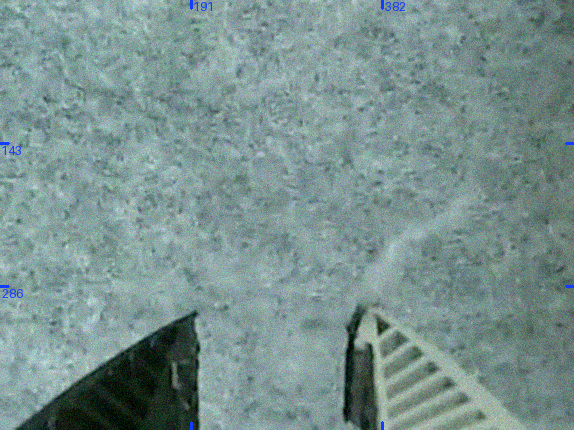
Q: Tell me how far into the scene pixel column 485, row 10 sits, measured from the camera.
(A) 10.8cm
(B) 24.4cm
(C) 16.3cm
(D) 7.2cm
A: C
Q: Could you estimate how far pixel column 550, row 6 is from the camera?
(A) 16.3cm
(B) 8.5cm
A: A
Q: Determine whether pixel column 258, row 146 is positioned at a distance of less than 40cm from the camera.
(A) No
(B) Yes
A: B
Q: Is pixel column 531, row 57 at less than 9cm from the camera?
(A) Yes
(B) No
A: B
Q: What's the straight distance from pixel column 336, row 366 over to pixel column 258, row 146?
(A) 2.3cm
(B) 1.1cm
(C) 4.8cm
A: C
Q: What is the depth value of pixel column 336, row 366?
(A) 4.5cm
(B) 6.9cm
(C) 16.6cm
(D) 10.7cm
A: C
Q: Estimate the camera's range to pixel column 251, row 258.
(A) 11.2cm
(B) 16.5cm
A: B
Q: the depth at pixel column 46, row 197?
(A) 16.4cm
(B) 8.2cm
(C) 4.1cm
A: A
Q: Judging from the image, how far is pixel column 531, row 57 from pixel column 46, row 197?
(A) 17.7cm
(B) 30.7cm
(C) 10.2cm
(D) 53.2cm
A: C
